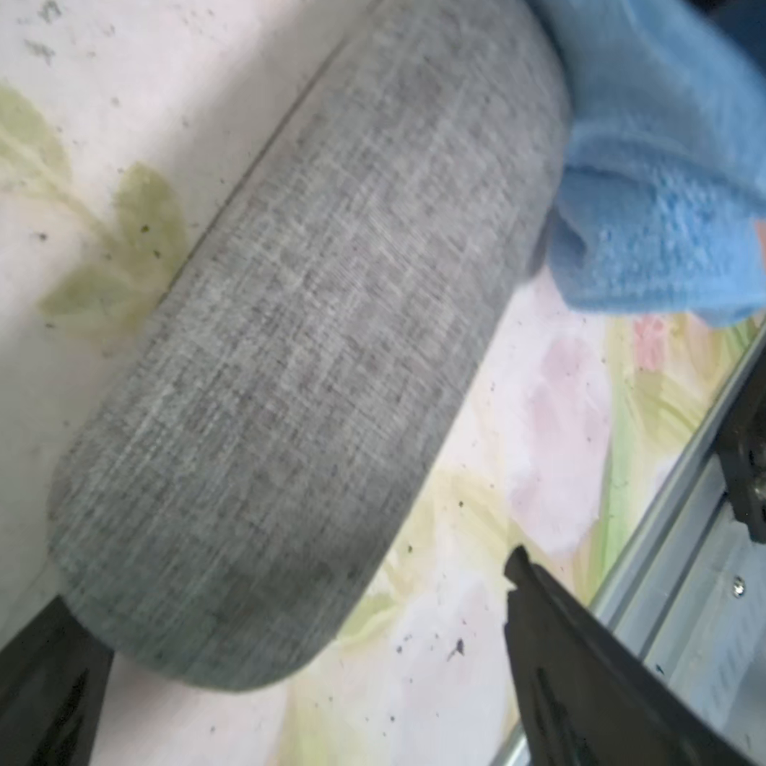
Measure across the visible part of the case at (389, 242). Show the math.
Actual size ~ 14.4 cm
Edges: (130, 658), (532, 15)
Apparent size = sqrt((532 - 130)**2 + (658 - 15)**2) = 758 px
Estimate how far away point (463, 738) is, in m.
0.16
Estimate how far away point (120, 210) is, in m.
0.10
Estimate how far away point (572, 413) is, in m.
0.19
